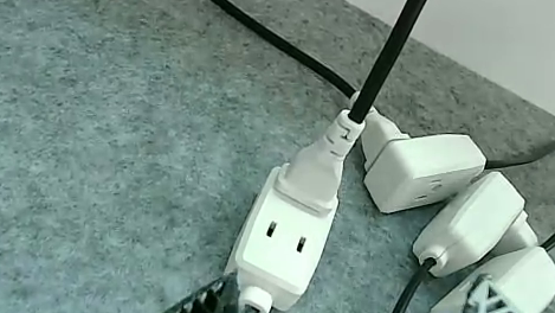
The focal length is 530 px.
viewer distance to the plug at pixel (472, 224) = 0.21 metres
